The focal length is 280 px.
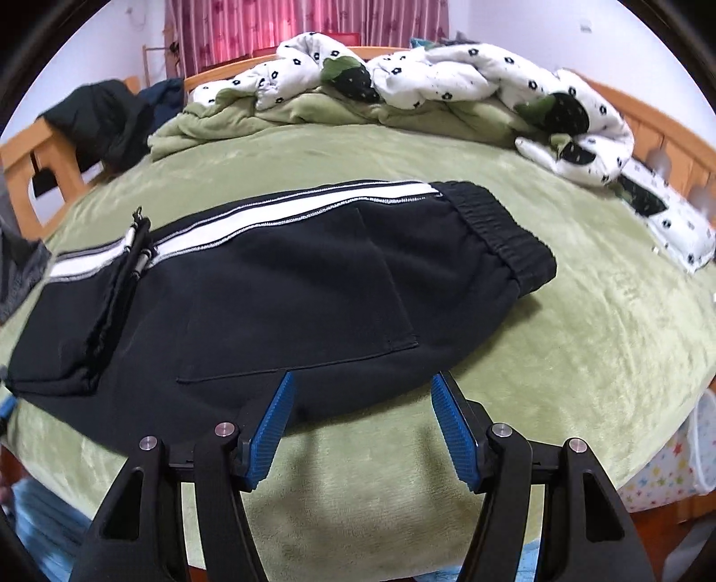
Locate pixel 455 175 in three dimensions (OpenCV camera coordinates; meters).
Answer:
(0.156, -0.220, 0.413)

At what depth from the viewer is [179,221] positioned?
10.85 inches

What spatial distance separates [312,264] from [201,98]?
879mm

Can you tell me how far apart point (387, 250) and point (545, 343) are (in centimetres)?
15.4

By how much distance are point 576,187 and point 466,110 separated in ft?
1.067

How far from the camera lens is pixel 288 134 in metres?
0.584

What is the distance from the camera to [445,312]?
189mm

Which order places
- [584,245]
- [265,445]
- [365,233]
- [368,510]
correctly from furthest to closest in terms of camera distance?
[584,245], [365,233], [368,510], [265,445]

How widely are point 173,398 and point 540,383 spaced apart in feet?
0.863

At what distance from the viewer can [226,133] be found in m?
0.620

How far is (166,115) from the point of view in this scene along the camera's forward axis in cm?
66.8

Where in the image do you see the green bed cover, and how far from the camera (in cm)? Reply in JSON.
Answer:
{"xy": [560, 313], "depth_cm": 21.2}

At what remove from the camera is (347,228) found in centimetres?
23.3

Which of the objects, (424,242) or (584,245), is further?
(584,245)

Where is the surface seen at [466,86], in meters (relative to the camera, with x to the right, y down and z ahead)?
(0.244, -0.516, 0.464)

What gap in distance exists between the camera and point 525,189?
396mm

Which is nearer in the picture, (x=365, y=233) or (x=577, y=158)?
(x=365, y=233)

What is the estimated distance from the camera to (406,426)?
0.529 feet

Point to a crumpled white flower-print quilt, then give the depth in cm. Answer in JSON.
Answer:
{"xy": [447, 76], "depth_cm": 45.4}
